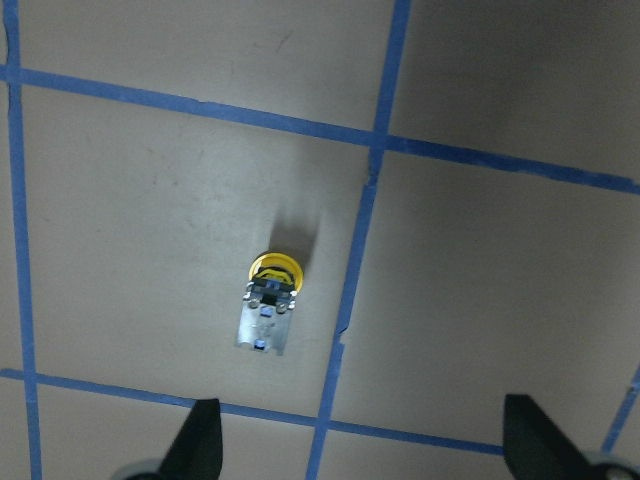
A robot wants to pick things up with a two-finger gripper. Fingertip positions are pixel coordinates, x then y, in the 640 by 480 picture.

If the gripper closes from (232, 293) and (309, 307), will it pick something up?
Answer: Yes

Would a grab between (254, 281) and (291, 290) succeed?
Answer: No

